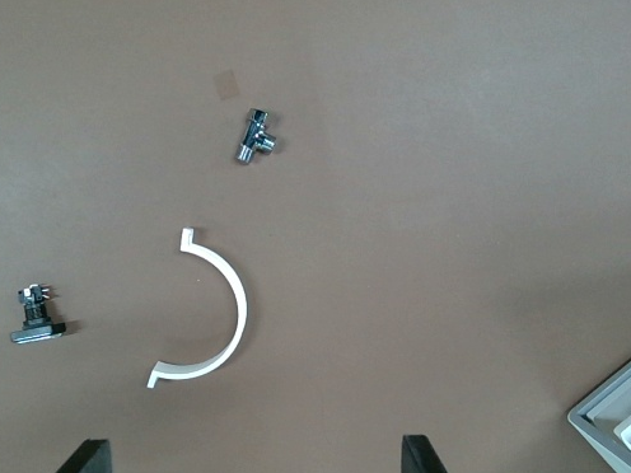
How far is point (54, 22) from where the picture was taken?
21.45 inches

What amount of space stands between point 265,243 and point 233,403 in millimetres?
202

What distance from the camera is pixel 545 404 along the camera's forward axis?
60.7cm

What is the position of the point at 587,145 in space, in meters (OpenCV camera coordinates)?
(0.309, -0.103, 0.581)

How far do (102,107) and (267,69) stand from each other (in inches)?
7.60

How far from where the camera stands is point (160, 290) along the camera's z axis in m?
0.576

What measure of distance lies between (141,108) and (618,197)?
1.829 ft

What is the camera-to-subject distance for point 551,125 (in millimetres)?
577

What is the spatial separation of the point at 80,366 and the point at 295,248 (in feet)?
0.987

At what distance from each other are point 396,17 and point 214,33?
202mm

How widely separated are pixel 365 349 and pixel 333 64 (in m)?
0.332

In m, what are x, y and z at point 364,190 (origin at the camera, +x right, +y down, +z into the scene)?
(0.056, -0.053, 0.575)

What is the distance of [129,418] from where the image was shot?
588 millimetres

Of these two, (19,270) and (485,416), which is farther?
(485,416)

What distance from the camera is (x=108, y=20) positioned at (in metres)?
0.547

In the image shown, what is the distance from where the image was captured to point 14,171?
1.828 ft

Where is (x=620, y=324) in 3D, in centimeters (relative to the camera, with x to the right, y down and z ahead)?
(36.5, 10.7, 60.1)

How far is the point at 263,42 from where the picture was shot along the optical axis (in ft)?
1.825

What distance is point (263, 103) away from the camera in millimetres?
562
